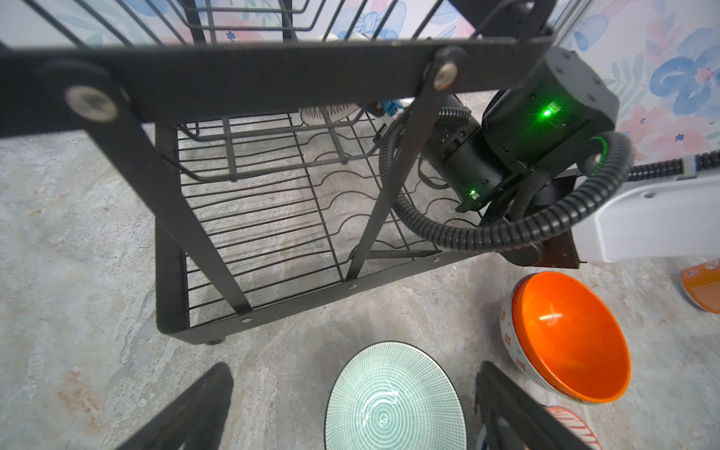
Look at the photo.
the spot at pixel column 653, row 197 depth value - 0.175 metres
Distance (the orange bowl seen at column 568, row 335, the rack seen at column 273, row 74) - 0.366 metres
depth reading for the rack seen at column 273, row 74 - 0.067 metres
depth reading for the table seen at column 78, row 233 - 0.274 metres
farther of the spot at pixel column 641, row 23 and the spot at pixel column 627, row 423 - The spot at pixel column 641, row 23
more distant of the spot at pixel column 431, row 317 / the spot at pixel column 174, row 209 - The spot at pixel column 431, row 317
